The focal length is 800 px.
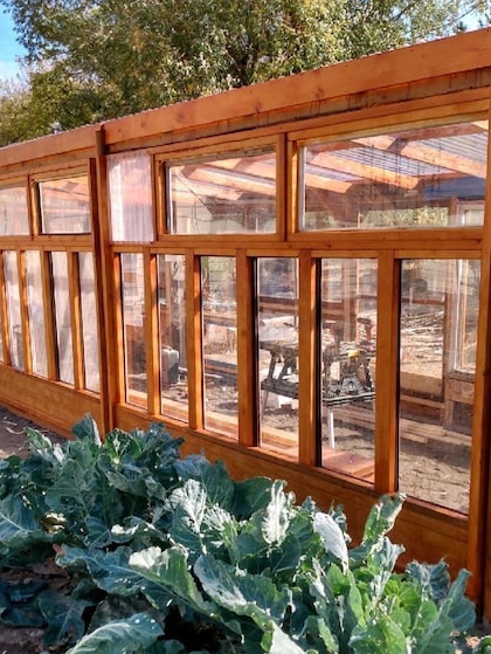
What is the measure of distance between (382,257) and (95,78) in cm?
1471

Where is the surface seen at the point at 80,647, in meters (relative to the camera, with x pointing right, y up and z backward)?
(-0.55, -1.07, -2.61)

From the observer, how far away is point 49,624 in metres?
3.37

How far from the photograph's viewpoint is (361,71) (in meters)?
4.00

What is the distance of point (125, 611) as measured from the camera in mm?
3184

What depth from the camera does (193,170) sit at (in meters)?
5.43

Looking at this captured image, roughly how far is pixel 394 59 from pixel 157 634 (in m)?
2.75

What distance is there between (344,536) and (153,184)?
3.34 metres

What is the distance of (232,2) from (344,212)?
10.8 metres

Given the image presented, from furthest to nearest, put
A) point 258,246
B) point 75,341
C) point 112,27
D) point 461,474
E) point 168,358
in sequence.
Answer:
point 112,27, point 75,341, point 168,358, point 258,246, point 461,474

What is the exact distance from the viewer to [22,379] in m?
8.20

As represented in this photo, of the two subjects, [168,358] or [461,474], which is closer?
[461,474]

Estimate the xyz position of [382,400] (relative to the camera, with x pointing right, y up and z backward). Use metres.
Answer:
(0.71, -0.38, -4.09)

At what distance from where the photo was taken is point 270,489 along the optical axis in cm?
347

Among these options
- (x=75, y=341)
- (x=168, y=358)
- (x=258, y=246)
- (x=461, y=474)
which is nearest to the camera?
(x=461, y=474)

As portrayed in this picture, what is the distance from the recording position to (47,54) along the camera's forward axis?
17593 mm

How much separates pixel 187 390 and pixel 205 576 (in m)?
3.00

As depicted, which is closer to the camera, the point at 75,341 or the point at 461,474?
the point at 461,474

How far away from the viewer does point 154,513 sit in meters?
3.68

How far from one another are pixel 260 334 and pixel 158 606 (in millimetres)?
2324

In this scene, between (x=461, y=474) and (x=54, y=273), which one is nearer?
(x=461, y=474)

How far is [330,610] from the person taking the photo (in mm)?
2695

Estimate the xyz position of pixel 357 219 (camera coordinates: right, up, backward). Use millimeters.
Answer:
(578, 555, -4188)
